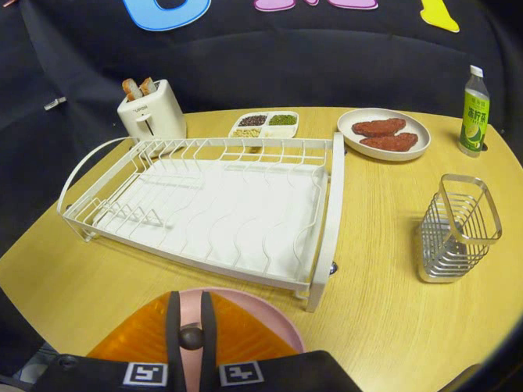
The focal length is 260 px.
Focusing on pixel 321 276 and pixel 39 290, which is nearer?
pixel 321 276

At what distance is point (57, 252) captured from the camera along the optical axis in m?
0.345

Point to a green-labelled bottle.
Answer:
[474,113]

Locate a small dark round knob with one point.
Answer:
[192, 336]

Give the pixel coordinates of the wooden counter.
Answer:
[390, 325]

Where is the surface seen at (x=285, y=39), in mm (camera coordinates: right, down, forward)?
(99, -484, 580)

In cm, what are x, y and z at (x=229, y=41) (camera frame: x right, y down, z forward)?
(-5.6, -50.3, 60.5)

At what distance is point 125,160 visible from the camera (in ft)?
1.427

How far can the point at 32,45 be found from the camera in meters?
0.524

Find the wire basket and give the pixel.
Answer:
(455,228)

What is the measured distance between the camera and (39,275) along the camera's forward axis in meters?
0.301

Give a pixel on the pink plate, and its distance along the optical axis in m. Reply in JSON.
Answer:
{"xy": [269, 318], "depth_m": 0.220}

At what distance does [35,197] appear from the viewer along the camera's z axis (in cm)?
69.0

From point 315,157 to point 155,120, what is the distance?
1.113 feet

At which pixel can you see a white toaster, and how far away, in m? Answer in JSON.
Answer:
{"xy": [151, 113], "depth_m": 0.475}

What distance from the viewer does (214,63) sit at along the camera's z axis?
2.183 feet

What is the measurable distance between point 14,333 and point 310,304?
1229mm

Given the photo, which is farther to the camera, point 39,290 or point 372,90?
point 372,90

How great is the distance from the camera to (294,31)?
21.90 inches

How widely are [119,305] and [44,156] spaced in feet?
2.816

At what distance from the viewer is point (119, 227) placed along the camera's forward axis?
37.3 cm

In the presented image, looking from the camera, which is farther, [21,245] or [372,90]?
[372,90]

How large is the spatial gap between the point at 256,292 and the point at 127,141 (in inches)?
26.17
